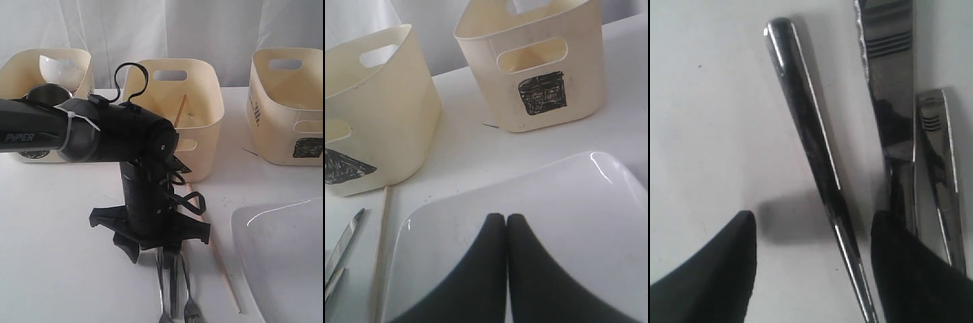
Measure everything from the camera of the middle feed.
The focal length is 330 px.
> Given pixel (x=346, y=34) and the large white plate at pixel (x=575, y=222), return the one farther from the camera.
It's pixel (x=346, y=34).
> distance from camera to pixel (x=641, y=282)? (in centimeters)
Maybe 23.1 cm.
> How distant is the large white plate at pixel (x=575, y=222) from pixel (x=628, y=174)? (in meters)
Just about 0.068 m.
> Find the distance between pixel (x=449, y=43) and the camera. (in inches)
Depth: 25.5 in.
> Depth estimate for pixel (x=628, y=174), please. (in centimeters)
It's about 30.0 cm away.
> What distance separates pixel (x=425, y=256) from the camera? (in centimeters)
Maybe 31.7 cm.
